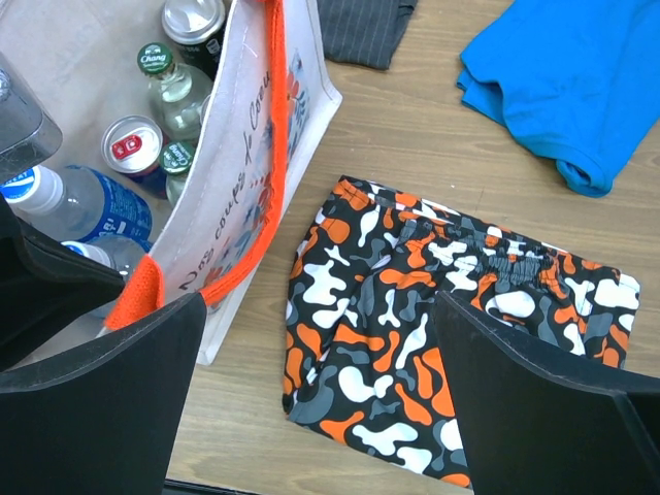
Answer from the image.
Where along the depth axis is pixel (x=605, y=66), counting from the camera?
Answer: 44.8 centimeters
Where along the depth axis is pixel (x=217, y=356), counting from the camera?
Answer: 42.8 centimeters
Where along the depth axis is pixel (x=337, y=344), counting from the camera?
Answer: 40.6 centimeters
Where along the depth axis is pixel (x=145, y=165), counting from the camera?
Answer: 32.9 centimeters
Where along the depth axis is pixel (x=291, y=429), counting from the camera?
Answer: 41.3 centimeters
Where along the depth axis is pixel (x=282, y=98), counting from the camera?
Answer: 27.4 centimeters
